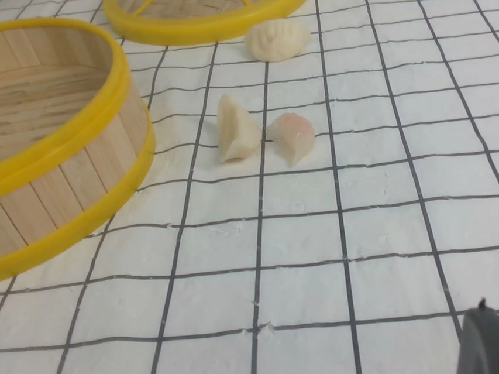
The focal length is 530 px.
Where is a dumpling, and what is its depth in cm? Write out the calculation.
Position in the image: (278, 38)
Edge pixels: (249, 49), (308, 29)
Span in pixels = √((308 − 249)² + (49 − 29)²) = 62 px
True span ≈ 6.0 cm
Distance from the camera = focal length × true span / span in pixels = 530 × 6.0 / 62 = 51.3 cm
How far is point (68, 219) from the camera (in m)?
0.322
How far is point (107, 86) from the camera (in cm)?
32.8
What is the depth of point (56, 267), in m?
0.318
